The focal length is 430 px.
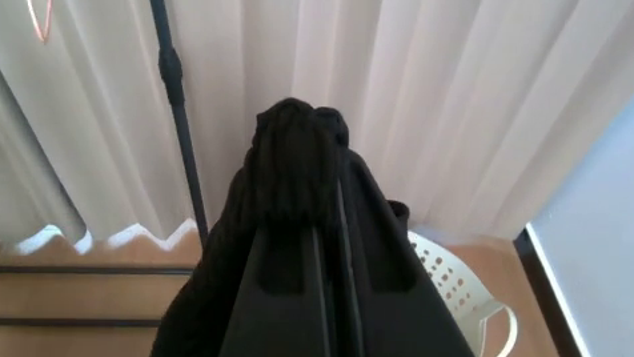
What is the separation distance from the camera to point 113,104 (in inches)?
37.32

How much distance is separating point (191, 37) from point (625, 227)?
108.2cm

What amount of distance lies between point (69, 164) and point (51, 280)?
433 millimetres

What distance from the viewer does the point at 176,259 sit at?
1.36 m

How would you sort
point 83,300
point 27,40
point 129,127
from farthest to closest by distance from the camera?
point 83,300
point 129,127
point 27,40

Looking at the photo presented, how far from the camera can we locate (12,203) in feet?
3.97

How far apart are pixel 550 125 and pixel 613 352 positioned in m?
0.57

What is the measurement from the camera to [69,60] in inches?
35.65

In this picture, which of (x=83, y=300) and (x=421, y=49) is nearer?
(x=421, y=49)

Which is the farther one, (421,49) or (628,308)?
(628,308)

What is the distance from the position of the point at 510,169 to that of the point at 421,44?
0.52 metres

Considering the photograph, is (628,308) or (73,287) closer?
(628,308)

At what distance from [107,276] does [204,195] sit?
1.388 ft

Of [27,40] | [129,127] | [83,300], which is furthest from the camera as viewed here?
[83,300]

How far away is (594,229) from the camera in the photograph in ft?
3.82

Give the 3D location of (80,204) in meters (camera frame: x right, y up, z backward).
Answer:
(-0.670, -0.074, -1.179)

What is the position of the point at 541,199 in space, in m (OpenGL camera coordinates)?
(0.660, -0.061, -1.317)

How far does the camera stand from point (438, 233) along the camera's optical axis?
4.876 feet

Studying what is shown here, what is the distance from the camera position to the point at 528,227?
4.705 feet

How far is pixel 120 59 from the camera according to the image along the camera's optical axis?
0.90 m

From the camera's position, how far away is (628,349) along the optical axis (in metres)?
1.06

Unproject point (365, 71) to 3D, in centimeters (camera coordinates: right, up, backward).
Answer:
(10.3, 23.0, -93.3)

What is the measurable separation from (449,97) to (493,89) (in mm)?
98
